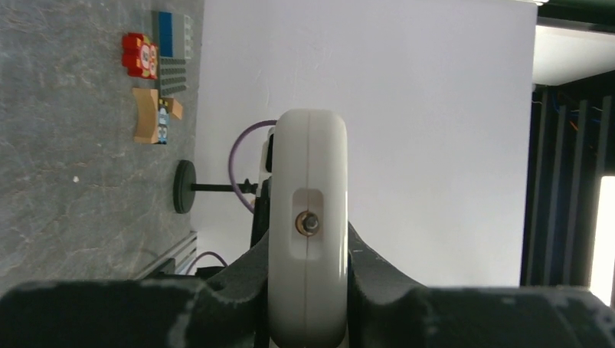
Prompt: Camera-to-pixel [61, 215] range? Answer in a sentence.
Response: Its depth is about 32.2 centimeters.

Prompt: Please tell me the depth of pixel [480, 201] as seen from the camera. Tell me briefly.
Response: Somewhere near 93.1 centimeters.

Prompt: ok so pixel [417, 51] and pixel [577, 155], which one is further away from the camera in this shot
Tell me briefly.
Response: pixel [577, 155]

Prompt: Does pixel [537, 277] fall at a range of less than 100 centimeters from the camera?
Response: No.

Prompt: Based on this photo, what's the distance between pixel [199, 262] and pixel [537, 277]? Tell me briefly.
Response: roughly 247.7 centimeters

Prompt: What's the z-distance of pixel [452, 329] from the camera? Answer in a sentence.
Response: Pixel [452, 329] sits about 3.1 centimeters away.

